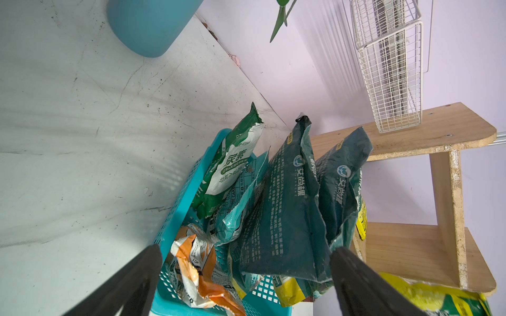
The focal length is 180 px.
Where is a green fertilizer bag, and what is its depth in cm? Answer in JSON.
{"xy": [208, 196], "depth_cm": 28.3}
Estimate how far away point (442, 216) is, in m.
0.484
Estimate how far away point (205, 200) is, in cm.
29.4
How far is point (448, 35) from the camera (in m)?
0.401
